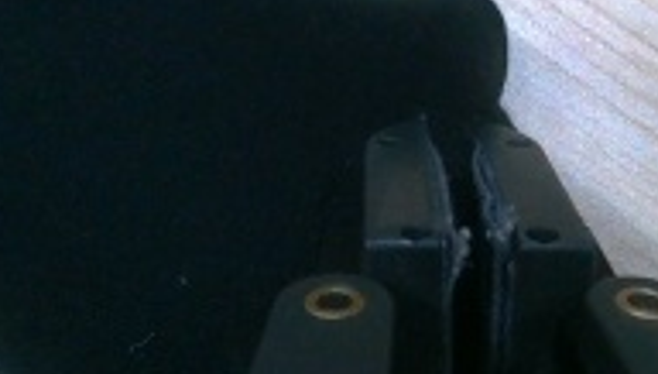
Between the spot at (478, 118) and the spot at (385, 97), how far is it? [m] 0.014 meters
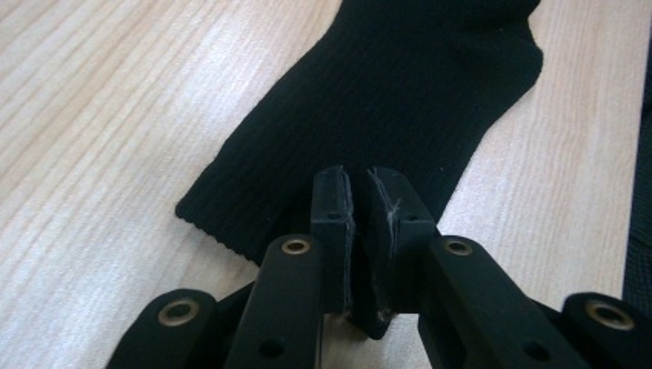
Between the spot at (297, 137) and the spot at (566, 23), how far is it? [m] 0.152 meters
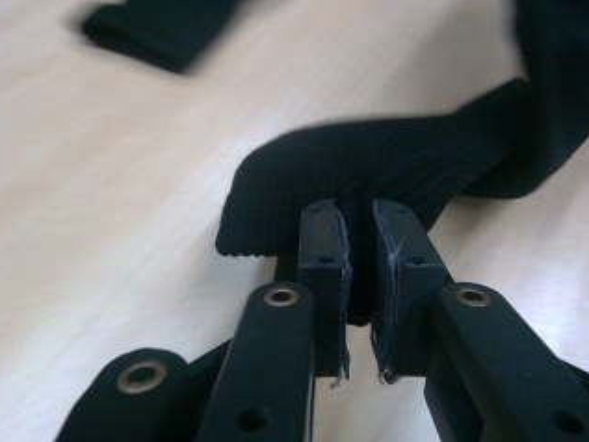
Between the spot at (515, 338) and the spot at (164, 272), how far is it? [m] 0.122 meters
